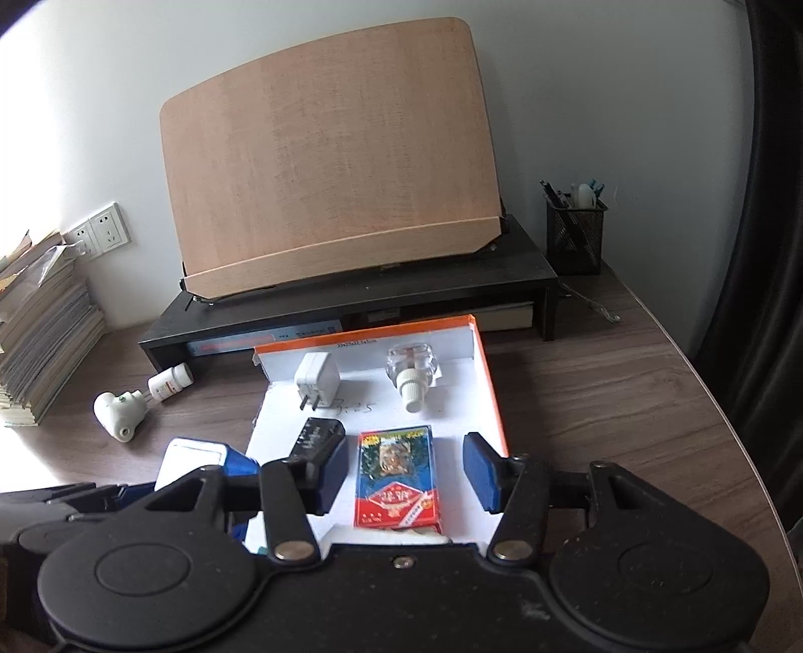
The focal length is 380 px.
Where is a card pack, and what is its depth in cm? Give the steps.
Location: (397, 475)
Edge pixels: (356, 479), (434, 477)
Apparent span = √((434 − 356)² + (479 − 477)²) = 78 px
True span ≈ 5.7 cm
Depth = focal length × true span ÷ apparent span = 380 × 5.7 ÷ 78 = 27.8 cm
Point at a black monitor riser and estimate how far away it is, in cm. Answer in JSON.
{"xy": [352, 307], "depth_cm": 36.0}
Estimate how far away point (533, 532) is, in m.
0.061
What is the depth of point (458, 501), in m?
0.255
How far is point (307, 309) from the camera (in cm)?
36.8
